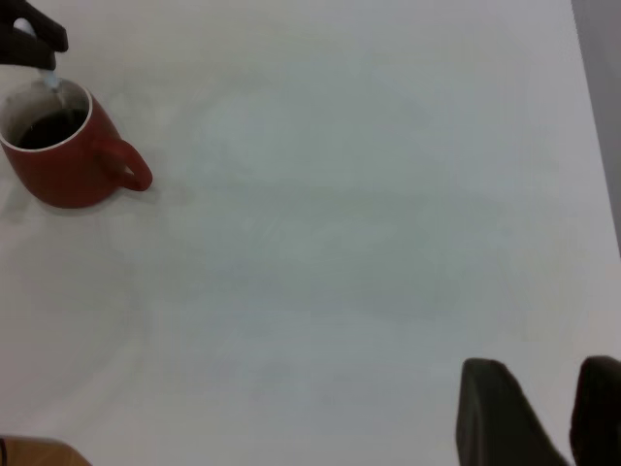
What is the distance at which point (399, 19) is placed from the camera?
682 mm

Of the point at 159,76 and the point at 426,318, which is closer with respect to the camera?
the point at 426,318

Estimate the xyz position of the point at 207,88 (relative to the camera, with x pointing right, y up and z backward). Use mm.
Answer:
(-104, 158, -626)

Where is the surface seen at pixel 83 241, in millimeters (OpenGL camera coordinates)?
(-200, -3, -538)

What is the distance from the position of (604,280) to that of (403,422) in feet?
0.739

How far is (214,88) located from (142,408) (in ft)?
1.096

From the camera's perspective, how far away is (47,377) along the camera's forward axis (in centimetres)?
47.9

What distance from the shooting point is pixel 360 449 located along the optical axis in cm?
45.2

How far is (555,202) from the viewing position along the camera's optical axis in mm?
564

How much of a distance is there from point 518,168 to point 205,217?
0.308 meters

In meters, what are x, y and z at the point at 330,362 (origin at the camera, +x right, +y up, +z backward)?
(0.021, -0.102, -0.485)

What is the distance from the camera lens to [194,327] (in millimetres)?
499

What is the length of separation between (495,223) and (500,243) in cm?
2.0

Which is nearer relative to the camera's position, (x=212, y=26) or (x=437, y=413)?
(x=437, y=413)

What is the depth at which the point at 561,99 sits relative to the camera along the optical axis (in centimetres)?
62.7

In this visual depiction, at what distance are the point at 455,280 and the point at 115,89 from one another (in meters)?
0.396

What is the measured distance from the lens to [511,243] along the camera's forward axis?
0.542m

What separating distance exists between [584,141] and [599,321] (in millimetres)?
196

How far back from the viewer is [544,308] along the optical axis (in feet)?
1.677

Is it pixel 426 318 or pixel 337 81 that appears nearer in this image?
pixel 426 318

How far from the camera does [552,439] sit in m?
0.458
